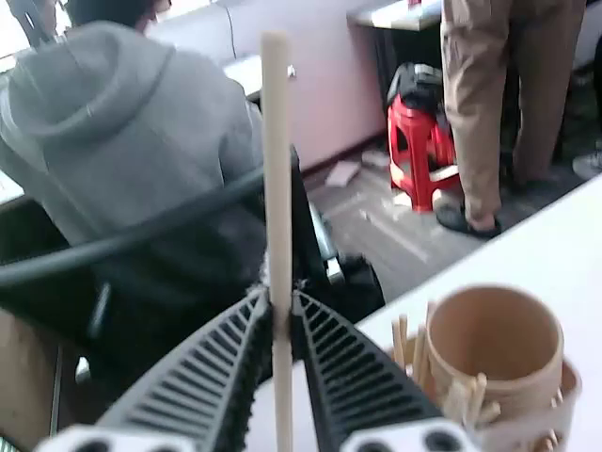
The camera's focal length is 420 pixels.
Of the point at column 52, row 409 and the point at column 485, row 391, the lower depth value goes to the point at column 485, row 391.
A string stretched from the point at column 485, row 391 to the point at column 324, row 266 would measure 55.4 cm.
Measured point to point, the point at column 493, row 322 and the point at column 296, row 109 are 204.7 cm apart.
A straight line from the point at column 52, row 409 to the point at column 572, row 17 would be 194.2 cm long.
The distance between the camera and the point at column 324, row 266 comes out to 78.3 cm.
How much farther the point at column 296, row 109 is than the point at column 572, row 17 from the camera: 87.8 cm.
The point at column 493, row 322 lies at roughly 29.2 cm from the camera.
